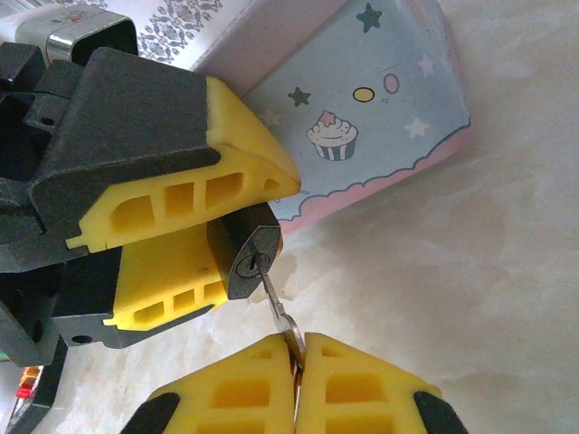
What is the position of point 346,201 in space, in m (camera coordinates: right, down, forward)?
(0.024, -0.008, 0.148)

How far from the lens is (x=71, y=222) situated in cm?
7.4

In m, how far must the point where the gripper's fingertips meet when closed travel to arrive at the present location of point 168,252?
0.052

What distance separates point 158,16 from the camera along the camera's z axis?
60.4 centimetres

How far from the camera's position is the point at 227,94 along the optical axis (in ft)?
0.339

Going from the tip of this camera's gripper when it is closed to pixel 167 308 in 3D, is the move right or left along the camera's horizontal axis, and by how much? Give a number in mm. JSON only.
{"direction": "left", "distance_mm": 40}

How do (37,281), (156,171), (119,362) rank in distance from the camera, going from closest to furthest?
(156,171)
(37,281)
(119,362)

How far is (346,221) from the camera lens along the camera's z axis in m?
0.171

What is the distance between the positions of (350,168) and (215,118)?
2.41 inches

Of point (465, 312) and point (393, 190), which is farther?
point (393, 190)

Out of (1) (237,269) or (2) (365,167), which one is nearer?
(1) (237,269)

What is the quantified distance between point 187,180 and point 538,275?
0.330 ft

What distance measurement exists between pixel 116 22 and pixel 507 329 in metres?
0.181

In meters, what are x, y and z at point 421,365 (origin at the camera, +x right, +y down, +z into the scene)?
(0.042, 0.047, 0.114)

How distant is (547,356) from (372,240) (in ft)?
0.245

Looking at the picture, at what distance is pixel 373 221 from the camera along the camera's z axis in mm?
158

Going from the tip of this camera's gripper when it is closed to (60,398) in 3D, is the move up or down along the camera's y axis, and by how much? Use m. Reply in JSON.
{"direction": "down", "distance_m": 0.144}

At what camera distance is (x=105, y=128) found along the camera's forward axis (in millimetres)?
79

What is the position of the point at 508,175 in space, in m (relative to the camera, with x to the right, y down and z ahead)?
(0.076, -0.016, 0.122)

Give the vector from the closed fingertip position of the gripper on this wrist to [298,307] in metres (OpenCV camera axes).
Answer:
(0.004, 0.005, 0.074)

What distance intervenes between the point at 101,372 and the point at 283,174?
0.297 m

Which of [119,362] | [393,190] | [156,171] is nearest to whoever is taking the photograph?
[156,171]

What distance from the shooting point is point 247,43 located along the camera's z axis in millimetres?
101

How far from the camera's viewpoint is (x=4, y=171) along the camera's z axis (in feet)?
0.267

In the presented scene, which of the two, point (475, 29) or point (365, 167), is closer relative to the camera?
point (365, 167)

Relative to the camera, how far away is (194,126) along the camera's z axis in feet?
0.285

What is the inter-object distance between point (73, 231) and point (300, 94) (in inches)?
2.99
